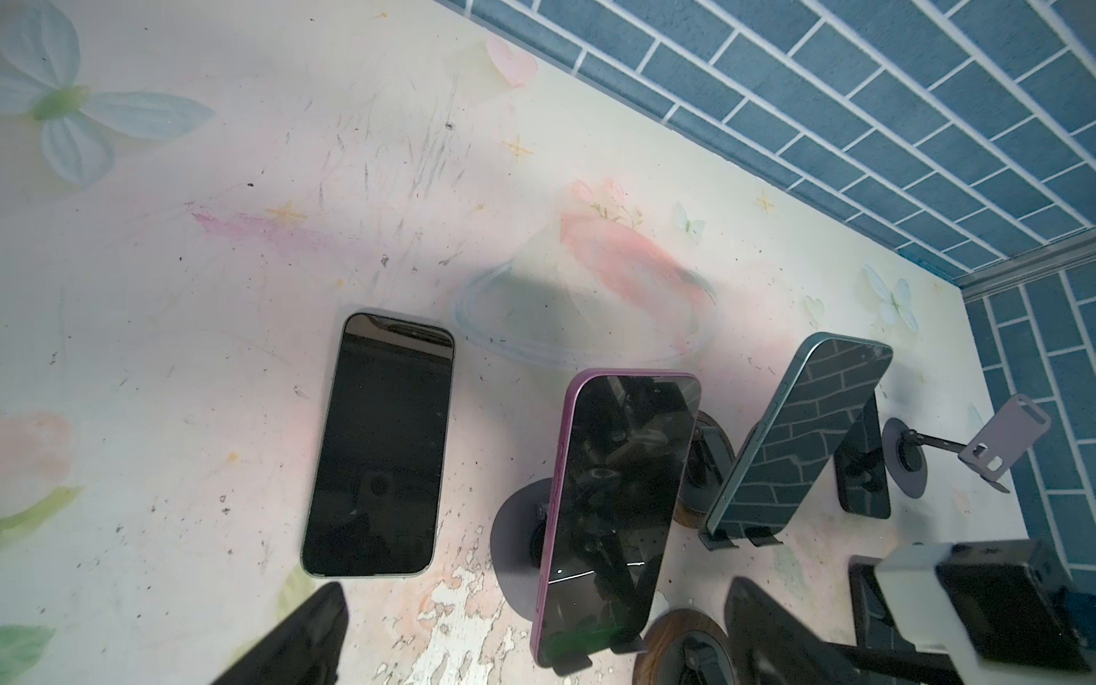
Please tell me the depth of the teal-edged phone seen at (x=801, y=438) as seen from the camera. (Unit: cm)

24.6

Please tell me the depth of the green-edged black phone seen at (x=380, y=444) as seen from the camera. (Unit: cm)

23.9

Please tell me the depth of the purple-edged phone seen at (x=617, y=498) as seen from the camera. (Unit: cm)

18.1

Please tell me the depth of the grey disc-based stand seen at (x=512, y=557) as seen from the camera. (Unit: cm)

25.6

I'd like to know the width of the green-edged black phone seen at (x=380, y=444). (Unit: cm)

7.3

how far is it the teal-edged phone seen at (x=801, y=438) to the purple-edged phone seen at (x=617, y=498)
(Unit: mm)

149

